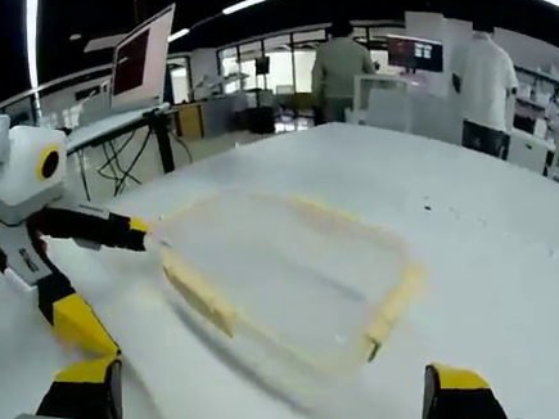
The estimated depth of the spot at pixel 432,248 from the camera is 267 millimeters.
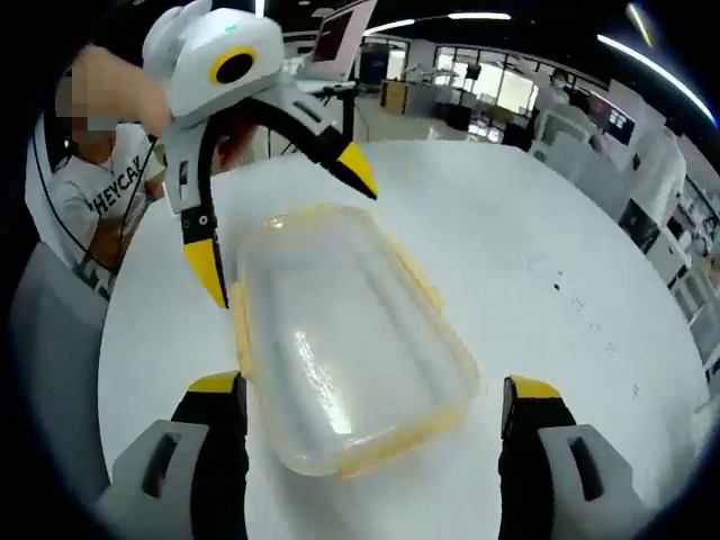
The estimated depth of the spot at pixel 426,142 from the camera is 571 millimeters.
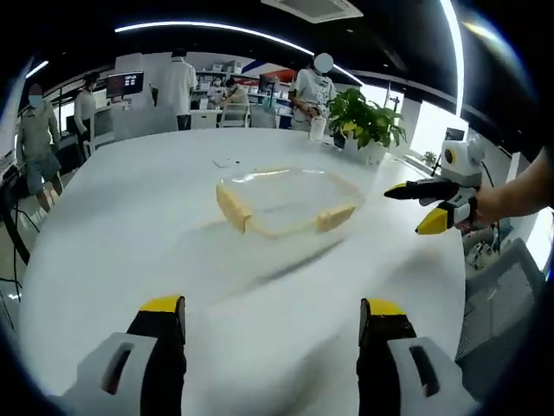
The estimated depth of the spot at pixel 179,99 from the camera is 1791 millimeters.
